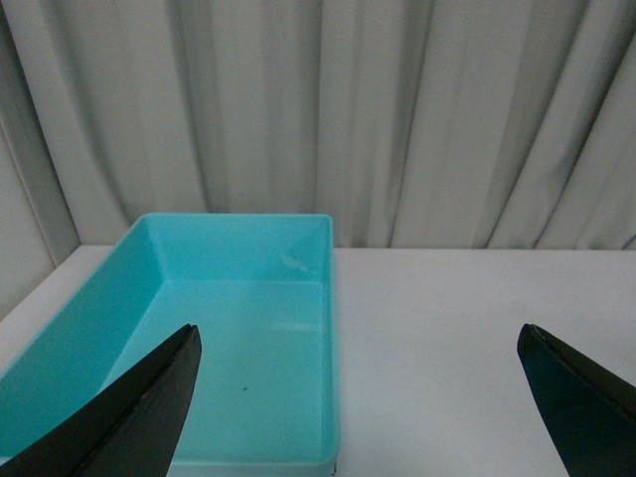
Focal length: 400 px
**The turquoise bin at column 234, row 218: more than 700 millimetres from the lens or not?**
no

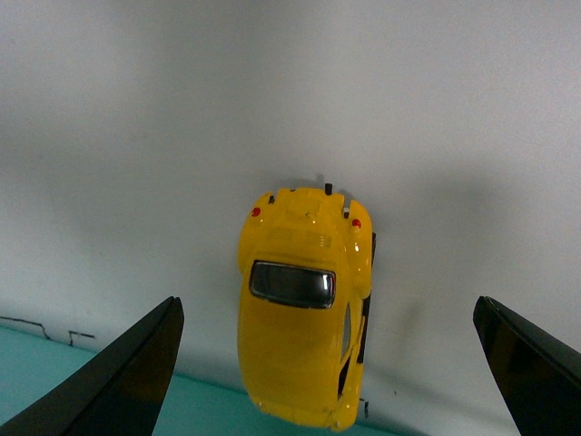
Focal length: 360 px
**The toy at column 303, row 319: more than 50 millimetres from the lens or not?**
yes

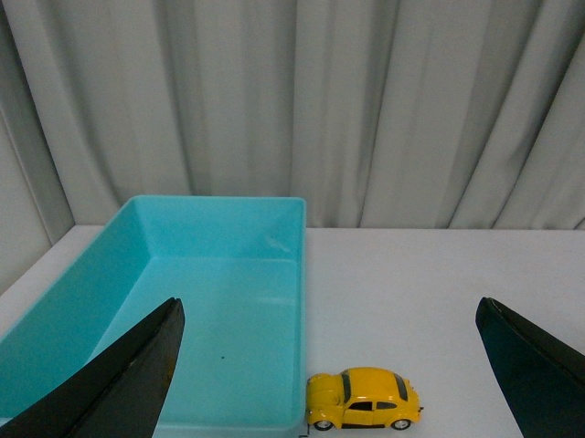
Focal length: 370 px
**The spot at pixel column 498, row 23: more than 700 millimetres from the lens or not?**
no

